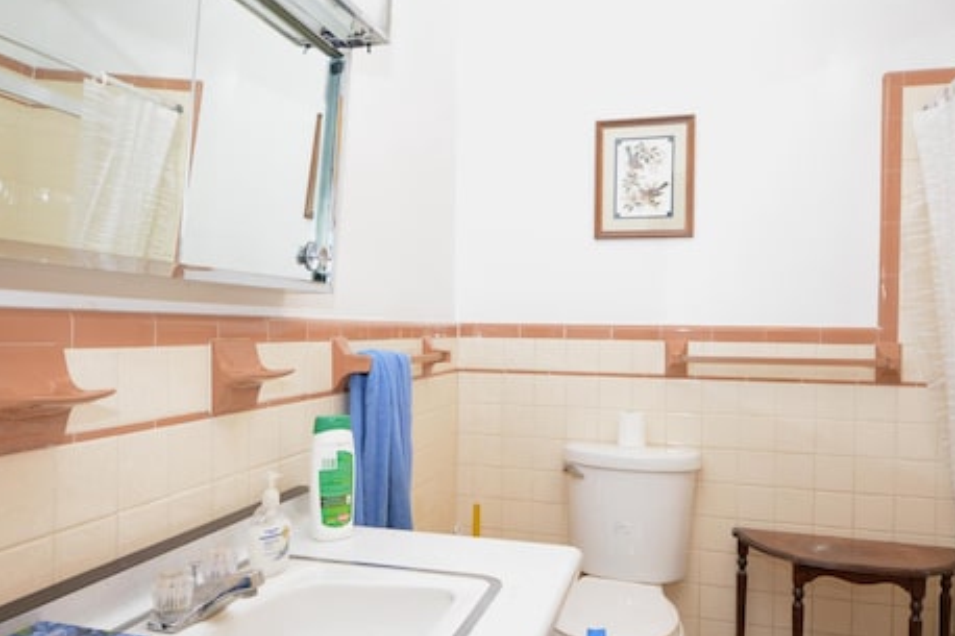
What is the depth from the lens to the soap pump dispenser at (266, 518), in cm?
105.5
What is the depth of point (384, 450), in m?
1.508
